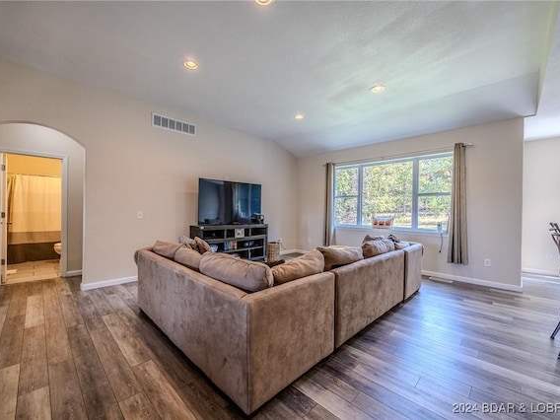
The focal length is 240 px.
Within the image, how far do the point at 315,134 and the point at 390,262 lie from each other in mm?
3472

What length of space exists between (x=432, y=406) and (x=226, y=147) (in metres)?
4.79

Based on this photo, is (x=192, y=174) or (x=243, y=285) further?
(x=192, y=174)

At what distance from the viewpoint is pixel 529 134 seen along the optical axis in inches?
173

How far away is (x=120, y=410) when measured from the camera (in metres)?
1.44

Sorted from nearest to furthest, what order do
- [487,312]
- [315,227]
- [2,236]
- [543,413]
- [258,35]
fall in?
[543,413] → [258,35] → [487,312] → [2,236] → [315,227]

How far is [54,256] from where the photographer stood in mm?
5228

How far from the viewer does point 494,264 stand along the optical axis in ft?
12.8

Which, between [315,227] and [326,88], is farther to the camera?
[315,227]

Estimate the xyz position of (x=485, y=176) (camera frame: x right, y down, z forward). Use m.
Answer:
(3.33, -0.54, 3.97)

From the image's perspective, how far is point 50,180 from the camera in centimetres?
510

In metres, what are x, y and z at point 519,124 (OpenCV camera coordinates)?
(3.60, -1.28, 3.69)

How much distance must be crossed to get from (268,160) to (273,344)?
16.1ft

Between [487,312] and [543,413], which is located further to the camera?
[487,312]

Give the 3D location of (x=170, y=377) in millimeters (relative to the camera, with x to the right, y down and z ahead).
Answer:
(-783, 1189, 1723)

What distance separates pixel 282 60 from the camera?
2.73 meters

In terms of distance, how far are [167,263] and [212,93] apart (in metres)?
2.58

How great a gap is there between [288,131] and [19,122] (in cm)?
416

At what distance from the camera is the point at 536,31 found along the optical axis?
2.21 meters

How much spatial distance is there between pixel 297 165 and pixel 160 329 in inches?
205

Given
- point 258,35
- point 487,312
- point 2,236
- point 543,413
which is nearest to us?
point 543,413

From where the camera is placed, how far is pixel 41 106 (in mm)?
3083

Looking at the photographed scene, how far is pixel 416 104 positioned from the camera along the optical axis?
12.3ft
